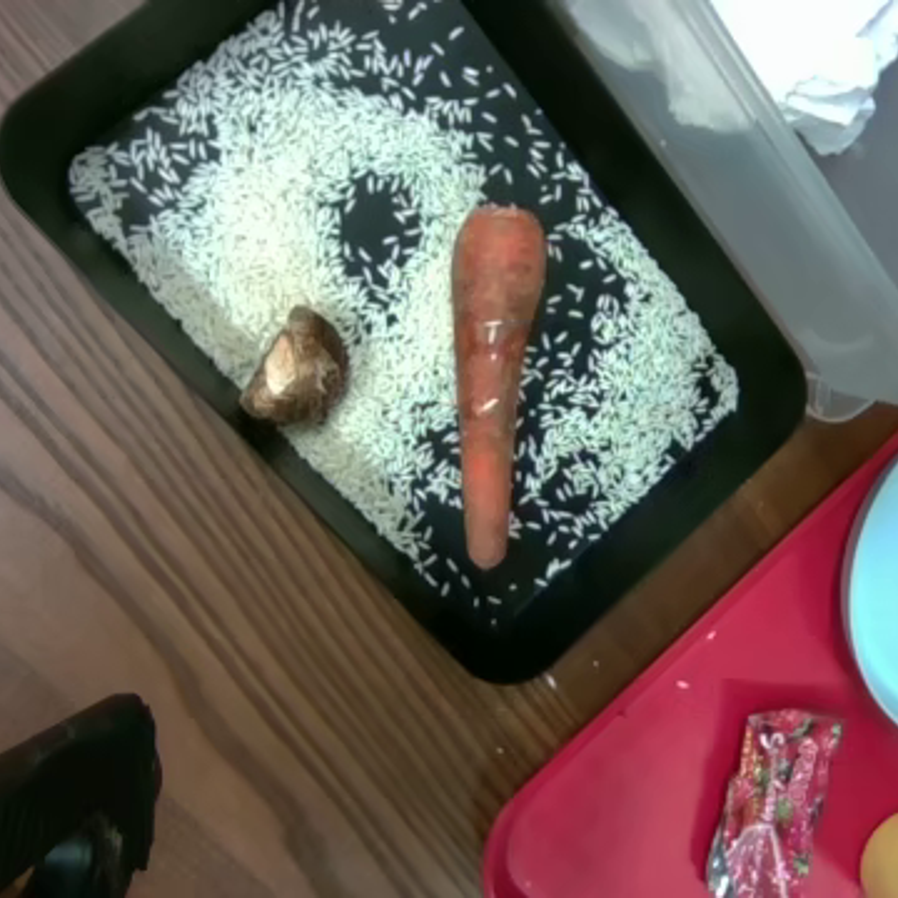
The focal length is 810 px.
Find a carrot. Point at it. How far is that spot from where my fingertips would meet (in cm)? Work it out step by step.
Where the fingertips would meet: at (547, 737), depth ≈ 9.5 cm
Carrot: at (500, 253), depth ≈ 30.3 cm
Ahead = object depth − fingertip depth = 30.3 − 9.5 = 20.8 cm
Right of the fingertips ≈ -2.0 cm
Down from the fingertips ≈ -10.8 cm
Distance = √(ahead² + right² + down²) = √(20.8² + (-2.0)² + (-10.8)²) = 23.5 cm
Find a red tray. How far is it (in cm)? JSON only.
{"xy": [599, 831], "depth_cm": 38.3}
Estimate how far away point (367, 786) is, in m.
0.352
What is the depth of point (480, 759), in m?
0.365
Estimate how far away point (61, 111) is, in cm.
26.7
